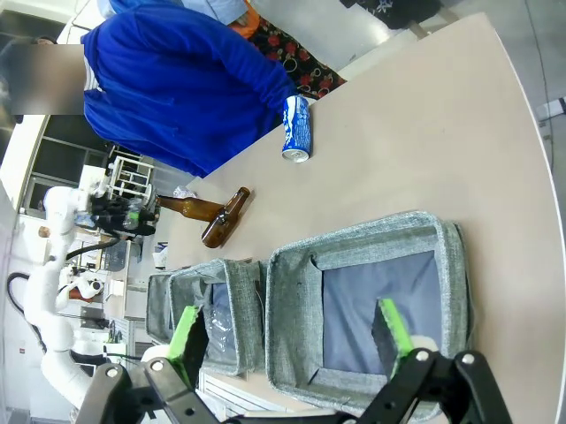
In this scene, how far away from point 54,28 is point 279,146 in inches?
242.09

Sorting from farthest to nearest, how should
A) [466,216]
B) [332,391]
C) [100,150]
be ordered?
1. [100,150]
2. [332,391]
3. [466,216]

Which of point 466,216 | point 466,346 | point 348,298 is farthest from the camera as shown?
point 348,298

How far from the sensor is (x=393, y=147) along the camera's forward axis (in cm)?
45.2

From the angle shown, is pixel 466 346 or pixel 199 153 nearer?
pixel 466 346

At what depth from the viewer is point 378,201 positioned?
1.499 feet

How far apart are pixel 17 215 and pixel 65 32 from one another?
3370 millimetres

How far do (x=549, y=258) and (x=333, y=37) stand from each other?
2216mm

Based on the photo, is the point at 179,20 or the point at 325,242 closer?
the point at 325,242

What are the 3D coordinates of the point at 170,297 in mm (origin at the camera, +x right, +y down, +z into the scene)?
(-285, 199, 751)

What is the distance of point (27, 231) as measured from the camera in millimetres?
4426

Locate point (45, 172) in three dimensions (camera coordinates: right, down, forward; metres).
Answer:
(-4.478, -0.860, 4.767)

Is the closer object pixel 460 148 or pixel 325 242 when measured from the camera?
pixel 460 148

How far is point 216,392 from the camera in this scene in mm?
963

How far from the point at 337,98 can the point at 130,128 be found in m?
0.542

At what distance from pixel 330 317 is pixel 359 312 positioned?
5.7 cm

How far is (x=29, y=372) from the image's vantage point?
383.0cm

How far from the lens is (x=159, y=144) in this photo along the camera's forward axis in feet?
2.743

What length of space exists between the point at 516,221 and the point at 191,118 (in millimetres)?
751

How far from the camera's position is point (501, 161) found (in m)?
0.314

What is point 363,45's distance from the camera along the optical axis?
1765 mm

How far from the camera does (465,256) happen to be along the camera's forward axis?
1.043 ft

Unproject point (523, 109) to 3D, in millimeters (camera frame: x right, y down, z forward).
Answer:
(293, -134, 293)
